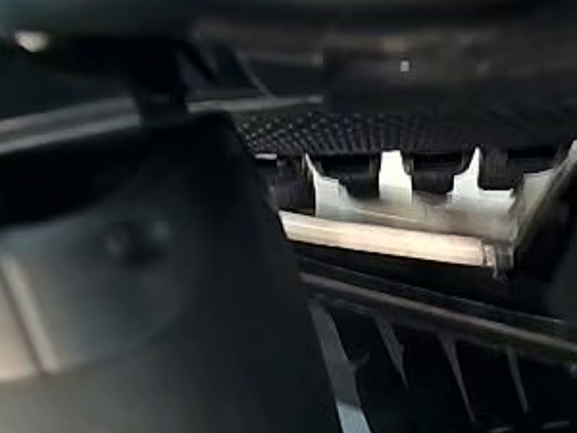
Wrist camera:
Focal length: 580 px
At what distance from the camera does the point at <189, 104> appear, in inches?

2.4

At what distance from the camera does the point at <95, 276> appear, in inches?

2.1

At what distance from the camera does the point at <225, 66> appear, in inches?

2.3

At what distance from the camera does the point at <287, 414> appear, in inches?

2.4

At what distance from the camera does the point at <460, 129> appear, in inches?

2.9

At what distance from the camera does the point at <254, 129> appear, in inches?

3.0

